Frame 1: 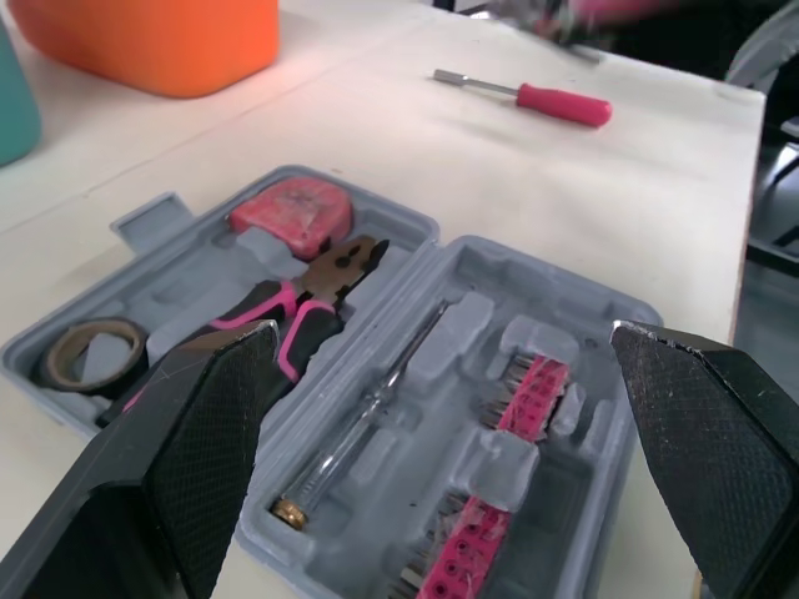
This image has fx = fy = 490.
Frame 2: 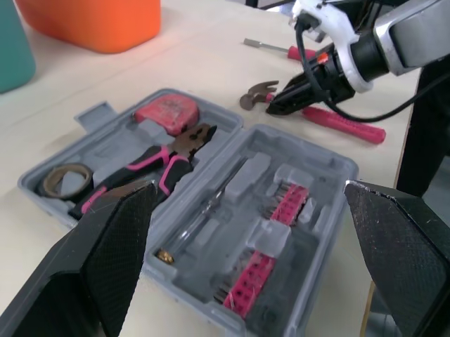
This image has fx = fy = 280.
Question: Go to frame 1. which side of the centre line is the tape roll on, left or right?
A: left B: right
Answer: A

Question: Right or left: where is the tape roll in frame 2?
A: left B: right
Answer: A

